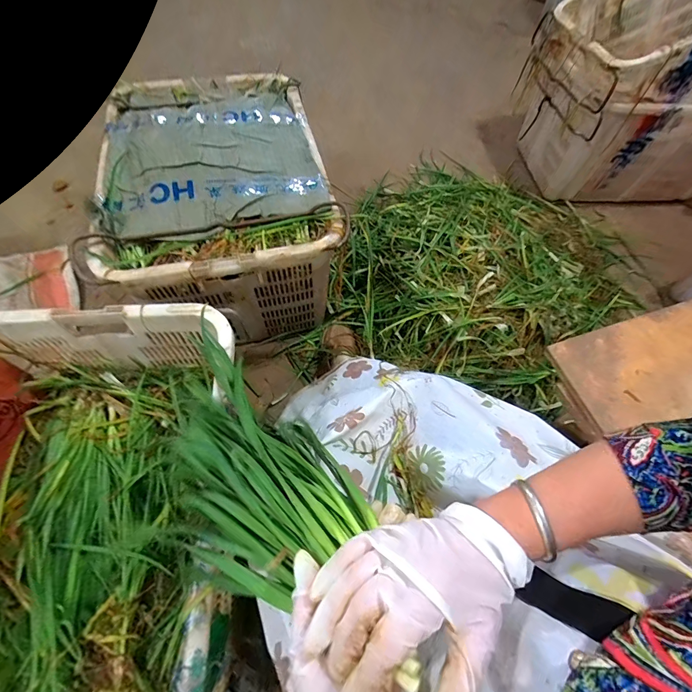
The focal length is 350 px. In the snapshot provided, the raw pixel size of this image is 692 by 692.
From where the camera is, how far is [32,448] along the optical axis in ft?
2.209

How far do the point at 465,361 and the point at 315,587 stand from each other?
67.2 centimetres

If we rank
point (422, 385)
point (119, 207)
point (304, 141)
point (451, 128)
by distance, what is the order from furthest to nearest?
point (451, 128), point (304, 141), point (119, 207), point (422, 385)

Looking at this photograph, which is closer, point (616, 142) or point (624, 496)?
point (624, 496)

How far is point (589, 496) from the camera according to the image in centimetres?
25.3

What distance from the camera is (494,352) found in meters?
0.814

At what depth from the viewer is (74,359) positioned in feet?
2.246

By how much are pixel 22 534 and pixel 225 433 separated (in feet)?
1.462

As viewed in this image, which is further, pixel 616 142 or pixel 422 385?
pixel 616 142

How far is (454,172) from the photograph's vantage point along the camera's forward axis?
51.89 inches

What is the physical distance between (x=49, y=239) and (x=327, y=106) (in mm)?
1207

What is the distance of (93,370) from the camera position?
71.4cm

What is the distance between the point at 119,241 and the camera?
2.241 ft

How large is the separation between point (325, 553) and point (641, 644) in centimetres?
18.9

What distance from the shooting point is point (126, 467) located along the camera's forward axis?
0.646 metres

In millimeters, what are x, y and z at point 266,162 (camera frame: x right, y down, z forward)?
(-173, -399, 773)

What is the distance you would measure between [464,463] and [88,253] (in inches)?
28.26

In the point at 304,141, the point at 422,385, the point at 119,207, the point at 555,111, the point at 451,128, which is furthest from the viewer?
the point at 451,128

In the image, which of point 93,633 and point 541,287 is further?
point 541,287

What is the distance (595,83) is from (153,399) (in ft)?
4.245

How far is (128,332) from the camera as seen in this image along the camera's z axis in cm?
63.3

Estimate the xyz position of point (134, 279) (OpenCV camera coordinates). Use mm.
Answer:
(-379, -118, 635)

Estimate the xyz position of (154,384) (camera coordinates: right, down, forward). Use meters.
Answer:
(-0.385, 0.078, 0.714)
